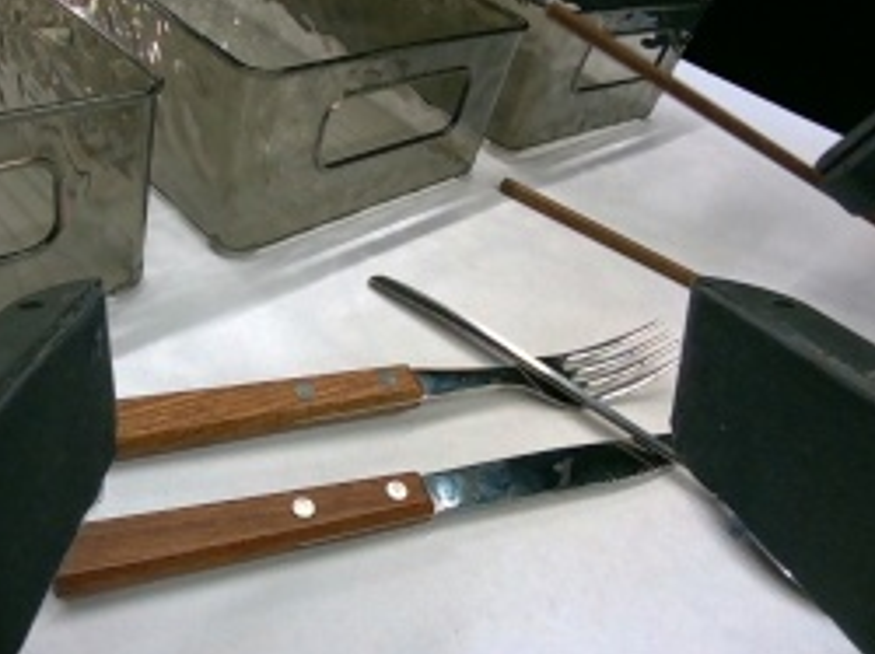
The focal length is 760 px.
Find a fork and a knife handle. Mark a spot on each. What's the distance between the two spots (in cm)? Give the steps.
Fork: at (194, 417), depth ≈ 21.2 cm
Knife handle: at (131, 550), depth ≈ 18.0 cm
Difference across the image ≈ 2.7 cm
Depth difference = 21.2 - 18.0 = 3.2 cm
Straight-line distance = sqrt(difference across the image^2 + depth difference^2) = sqrt(2.7^2 + 3.2^2) = 4.2 cm
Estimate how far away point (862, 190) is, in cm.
29.7
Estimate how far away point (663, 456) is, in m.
0.244
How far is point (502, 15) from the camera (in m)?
0.333
